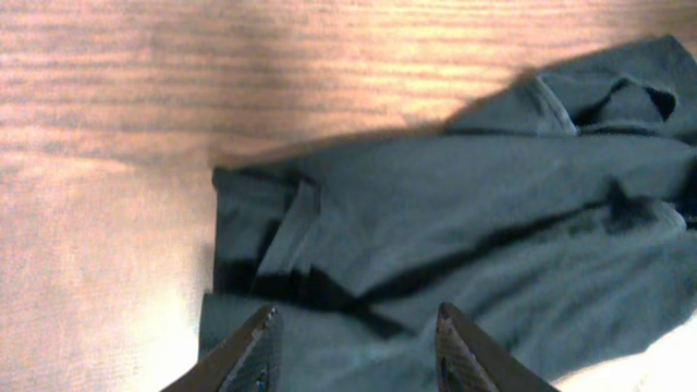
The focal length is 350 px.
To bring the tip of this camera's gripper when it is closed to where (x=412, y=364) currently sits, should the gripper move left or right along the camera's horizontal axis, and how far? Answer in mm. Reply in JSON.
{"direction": "right", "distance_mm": 38}

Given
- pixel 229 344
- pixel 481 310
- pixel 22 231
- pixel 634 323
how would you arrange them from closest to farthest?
pixel 229 344 → pixel 22 231 → pixel 481 310 → pixel 634 323

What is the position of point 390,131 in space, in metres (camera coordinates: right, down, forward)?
(0.026, -0.044, 0.236)

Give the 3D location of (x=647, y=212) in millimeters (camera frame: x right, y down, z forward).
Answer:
(205, 11, 242)

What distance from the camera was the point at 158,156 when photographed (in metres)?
0.20

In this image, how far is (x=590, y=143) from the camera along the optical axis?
24.4cm

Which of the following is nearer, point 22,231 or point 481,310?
point 22,231

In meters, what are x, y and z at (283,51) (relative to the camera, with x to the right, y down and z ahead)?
(-0.043, -0.092, 0.224)

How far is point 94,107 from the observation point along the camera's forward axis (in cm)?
19.6

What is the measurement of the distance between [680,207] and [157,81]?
393 mm

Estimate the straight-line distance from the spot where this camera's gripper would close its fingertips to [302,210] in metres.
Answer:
0.12

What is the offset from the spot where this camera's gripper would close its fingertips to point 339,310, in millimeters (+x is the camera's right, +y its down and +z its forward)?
(-6, 34, 113)

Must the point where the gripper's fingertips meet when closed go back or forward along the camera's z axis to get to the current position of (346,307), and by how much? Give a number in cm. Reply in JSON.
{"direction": "forward", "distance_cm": 11.6}

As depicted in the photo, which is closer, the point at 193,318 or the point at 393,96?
the point at 193,318

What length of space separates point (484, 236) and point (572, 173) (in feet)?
0.27

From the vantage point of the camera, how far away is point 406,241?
22.7cm

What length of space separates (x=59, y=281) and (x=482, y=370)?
0.712 ft

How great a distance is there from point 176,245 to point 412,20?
212 mm

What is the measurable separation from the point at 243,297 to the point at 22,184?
13.1cm

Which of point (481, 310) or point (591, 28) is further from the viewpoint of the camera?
point (591, 28)

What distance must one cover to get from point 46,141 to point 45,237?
0.171ft

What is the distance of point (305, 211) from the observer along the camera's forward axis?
0.680ft

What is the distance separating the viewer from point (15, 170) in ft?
0.61

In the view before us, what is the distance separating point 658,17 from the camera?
301mm

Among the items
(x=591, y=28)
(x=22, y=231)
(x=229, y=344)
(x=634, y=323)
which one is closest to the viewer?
(x=229, y=344)

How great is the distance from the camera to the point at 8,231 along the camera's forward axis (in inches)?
7.17

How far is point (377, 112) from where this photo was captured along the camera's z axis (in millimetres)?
235
